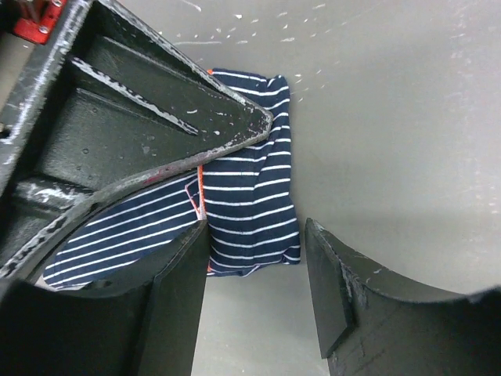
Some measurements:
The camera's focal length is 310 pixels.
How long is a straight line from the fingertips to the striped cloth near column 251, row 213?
The gap is 0.8 centimeters.
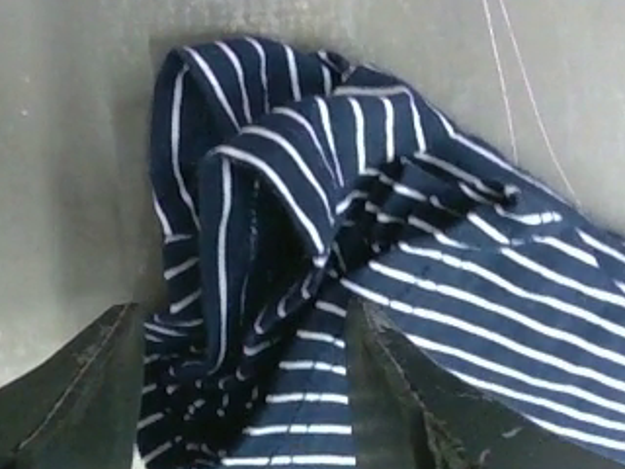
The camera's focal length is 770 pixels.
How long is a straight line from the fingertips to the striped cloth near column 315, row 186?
The gap is 3.3 centimeters.
